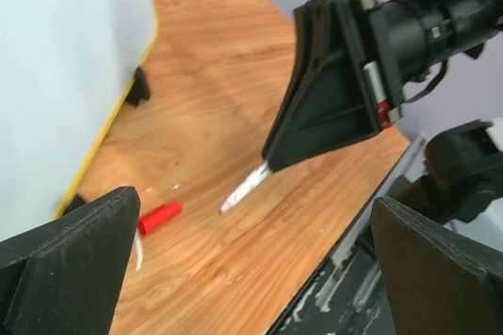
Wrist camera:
Nudging the red cap at (161, 214) sideways with fingers on its left side in the camera's view: toward the gripper or away from the gripper?
=> Toward the gripper
From the camera, which is not to the left of the other, the red cap at (161, 214) or the white marker at (261, 174)?
=> The white marker
